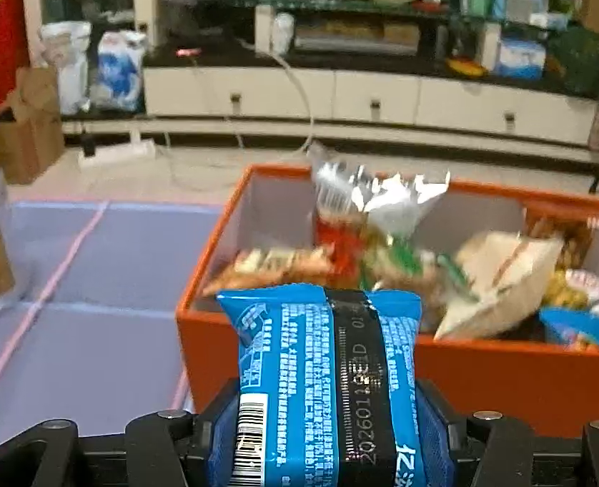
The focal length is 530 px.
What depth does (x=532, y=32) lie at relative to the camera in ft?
4.616

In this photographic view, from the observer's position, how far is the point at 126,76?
5.065 feet

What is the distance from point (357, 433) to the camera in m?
0.126

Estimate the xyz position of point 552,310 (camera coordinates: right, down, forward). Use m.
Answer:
(0.159, 0.041, 0.309)

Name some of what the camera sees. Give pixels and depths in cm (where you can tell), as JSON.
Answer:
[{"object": "purple plaid tablecloth", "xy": [59, 284], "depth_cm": 43.1}, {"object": "rigid orange cardboard box", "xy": [443, 380]}, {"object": "crinkled blue foil snack packet", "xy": [324, 392], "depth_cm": 13.5}]

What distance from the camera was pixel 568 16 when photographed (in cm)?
150.9

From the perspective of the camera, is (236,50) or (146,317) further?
(236,50)

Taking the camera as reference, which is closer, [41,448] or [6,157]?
[41,448]

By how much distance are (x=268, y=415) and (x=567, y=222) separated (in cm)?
30.0

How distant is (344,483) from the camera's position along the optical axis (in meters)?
0.119

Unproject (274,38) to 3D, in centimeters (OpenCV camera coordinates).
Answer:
(-7.8, -60.2, 148.7)

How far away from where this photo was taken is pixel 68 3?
5.117 ft

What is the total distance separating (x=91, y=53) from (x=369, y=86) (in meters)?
0.893

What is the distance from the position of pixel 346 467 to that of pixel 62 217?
0.489 m

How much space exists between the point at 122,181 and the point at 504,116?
112.6 cm

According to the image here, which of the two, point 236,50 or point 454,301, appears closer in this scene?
point 454,301

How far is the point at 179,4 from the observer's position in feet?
5.142

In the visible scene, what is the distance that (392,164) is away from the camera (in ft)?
5.095
